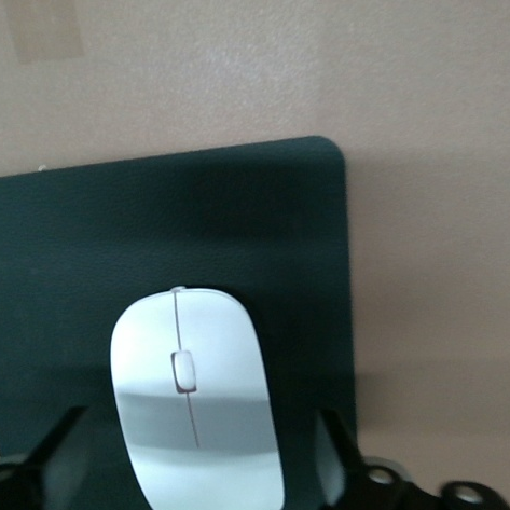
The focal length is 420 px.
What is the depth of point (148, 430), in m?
0.165
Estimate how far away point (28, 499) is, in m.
0.103
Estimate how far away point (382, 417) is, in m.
0.179
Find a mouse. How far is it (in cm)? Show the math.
Position in the image: (190, 385)
Edges: (119, 420), (269, 393)
Size in pixels = √((269 - 119)² + (420 - 393)²) = 152 px
Physical size ≈ 6.0 cm
Distance from the camera = focal length × physical size / size in pixels = 420 × 6.0 / 152 = 16.6 cm
